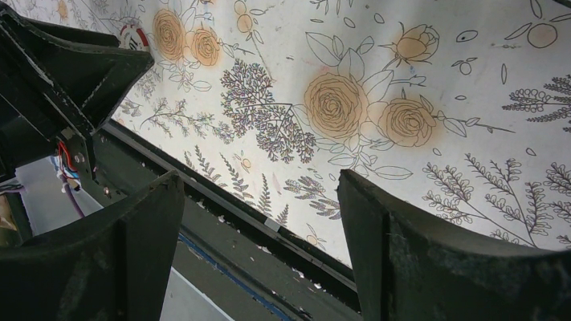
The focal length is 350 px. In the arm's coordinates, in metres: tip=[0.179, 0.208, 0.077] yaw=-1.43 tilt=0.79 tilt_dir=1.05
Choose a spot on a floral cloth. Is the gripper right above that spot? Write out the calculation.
Floral cloth: at (390, 74)
Where the gripper would land: (341, 122)
Offset right in the picture ≈ 0.025 m
Offset up in the picture ≈ 0.033 m
Picture right, in the arm's axes = (cos(yaw), sin(yaw)) = (cos(-1.43), sin(-1.43)) = (0.140, -0.990)
Picture up, in the arm's axes = (-sin(yaw), cos(yaw)) = (0.990, 0.140)
Move = offset right × picture right + offset up × picture up = 0.025 × (0.140, -0.990) + 0.033 × (0.990, 0.140) = (0.036, -0.020) m
Target = tip + move = (0.179, 0.208) + (0.036, -0.020) = (0.215, 0.188) m
Length of the move = √(0.036² + (-0.020)²) = 0.041 m
Lined up (within 0.02 m)? 0.041 ≥ 0.02, so no
